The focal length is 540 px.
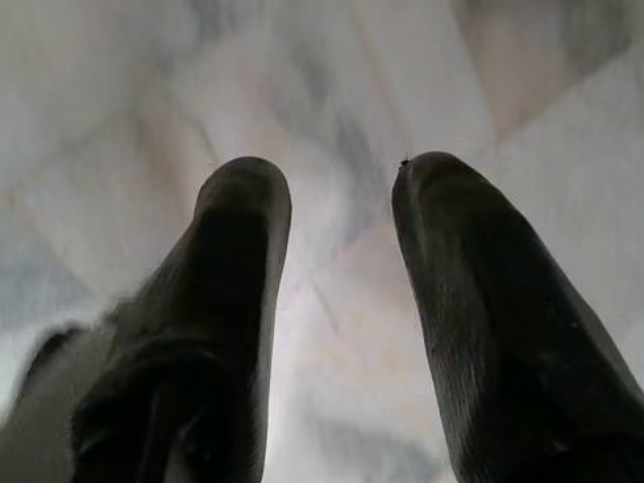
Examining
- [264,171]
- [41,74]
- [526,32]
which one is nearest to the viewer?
[264,171]

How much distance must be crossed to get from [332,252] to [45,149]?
0.339m

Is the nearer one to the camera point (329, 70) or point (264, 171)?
point (264, 171)

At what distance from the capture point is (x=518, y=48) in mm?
714

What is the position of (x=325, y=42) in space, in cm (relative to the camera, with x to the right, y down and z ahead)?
(0.4, -23.3, 62.1)

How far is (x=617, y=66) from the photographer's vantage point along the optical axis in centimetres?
78.9

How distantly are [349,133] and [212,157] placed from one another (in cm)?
16.3

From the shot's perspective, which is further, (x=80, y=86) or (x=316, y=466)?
(x=316, y=466)

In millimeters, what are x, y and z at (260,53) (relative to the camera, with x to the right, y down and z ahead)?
(-71, -216, 608)

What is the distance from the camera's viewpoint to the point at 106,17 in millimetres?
572

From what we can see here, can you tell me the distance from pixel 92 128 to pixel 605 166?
0.700 meters

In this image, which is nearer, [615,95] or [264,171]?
[264,171]

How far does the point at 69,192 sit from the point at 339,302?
13.07 inches

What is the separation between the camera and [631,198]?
79.2 cm

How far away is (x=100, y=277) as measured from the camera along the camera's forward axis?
59.8 cm

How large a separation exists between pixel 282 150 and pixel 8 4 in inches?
12.51

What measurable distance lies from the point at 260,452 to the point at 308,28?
1.955 feet

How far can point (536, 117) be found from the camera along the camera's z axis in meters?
0.729

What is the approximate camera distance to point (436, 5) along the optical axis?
2.143 ft

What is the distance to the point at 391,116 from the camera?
2.113ft

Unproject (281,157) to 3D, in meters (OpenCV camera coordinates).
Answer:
(-0.048, -0.099, 0.625)

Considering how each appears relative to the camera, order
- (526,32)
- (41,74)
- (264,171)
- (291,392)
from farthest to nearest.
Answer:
1. (526,32)
2. (291,392)
3. (41,74)
4. (264,171)

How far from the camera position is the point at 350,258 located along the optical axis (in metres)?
0.649
